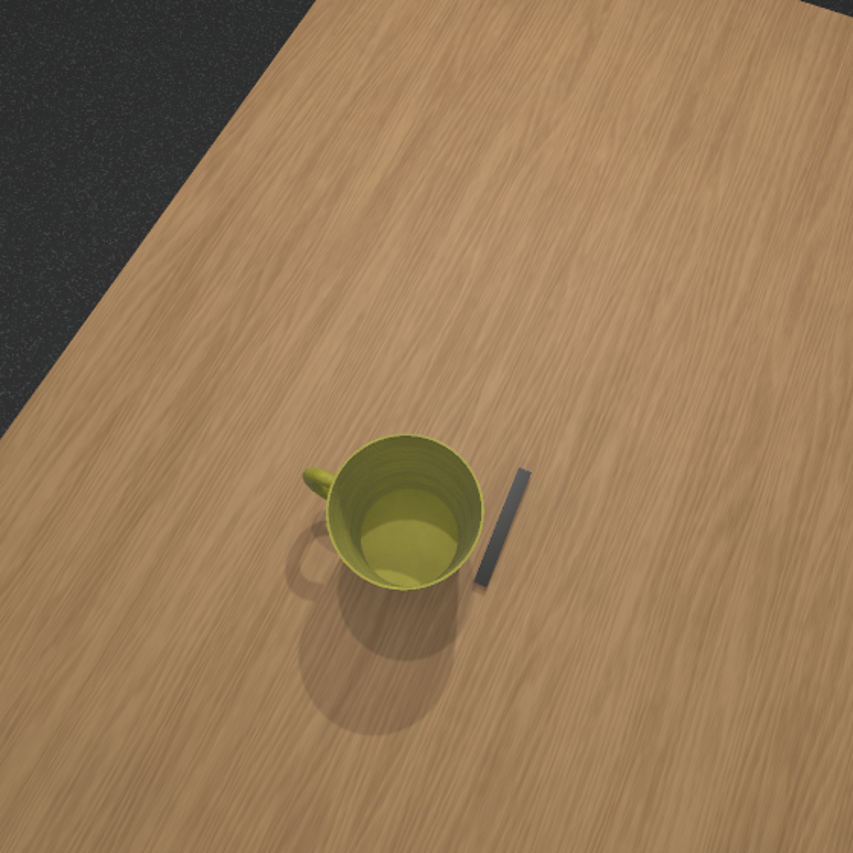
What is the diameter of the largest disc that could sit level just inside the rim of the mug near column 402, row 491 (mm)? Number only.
94
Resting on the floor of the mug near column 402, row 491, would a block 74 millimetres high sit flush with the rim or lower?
yes
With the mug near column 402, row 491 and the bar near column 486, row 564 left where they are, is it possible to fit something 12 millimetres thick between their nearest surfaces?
yes
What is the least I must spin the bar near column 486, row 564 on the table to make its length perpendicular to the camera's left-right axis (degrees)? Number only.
23
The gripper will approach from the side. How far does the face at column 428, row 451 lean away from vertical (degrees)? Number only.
4
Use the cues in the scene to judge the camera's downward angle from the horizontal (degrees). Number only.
71
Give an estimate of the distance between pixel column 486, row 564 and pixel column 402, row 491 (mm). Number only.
87
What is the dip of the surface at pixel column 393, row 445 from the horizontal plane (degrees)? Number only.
86
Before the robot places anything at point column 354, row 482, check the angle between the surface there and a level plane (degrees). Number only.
86
